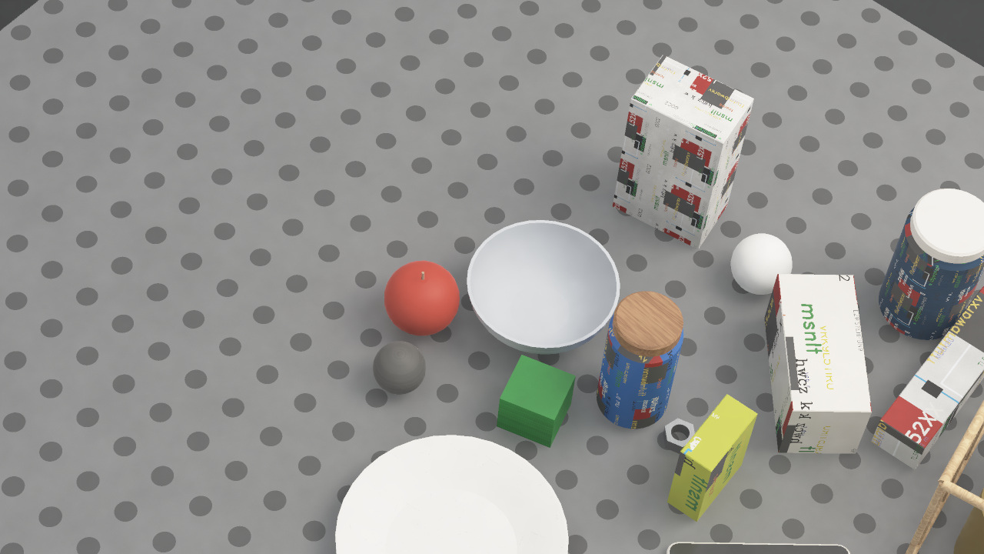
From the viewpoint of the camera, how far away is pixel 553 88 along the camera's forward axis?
2.106m

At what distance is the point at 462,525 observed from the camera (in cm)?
182.7

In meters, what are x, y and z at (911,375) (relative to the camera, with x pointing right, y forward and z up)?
(0.384, 1.941, -0.090)

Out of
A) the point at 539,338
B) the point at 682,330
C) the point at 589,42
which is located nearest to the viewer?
the point at 682,330

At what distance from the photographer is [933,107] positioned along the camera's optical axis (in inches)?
83.42

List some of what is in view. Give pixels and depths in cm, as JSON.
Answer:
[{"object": "ball", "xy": [760, 262], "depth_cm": 193.9}, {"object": "box", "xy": [681, 151], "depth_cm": 190.8}]

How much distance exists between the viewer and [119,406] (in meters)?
1.879

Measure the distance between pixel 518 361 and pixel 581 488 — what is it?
0.125 meters

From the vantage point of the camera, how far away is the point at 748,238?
195.9 centimetres

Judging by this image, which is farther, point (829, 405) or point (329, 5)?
point (329, 5)

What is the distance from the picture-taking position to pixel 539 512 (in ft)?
5.987

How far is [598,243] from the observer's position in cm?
194.3

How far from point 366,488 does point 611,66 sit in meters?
0.545

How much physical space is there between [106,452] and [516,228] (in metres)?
0.422

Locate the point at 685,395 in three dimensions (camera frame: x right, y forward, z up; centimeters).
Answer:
(17.5, 191.7, -10.7)

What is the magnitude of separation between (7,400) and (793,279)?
0.709 m

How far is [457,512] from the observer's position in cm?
183.3

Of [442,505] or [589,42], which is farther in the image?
[589,42]
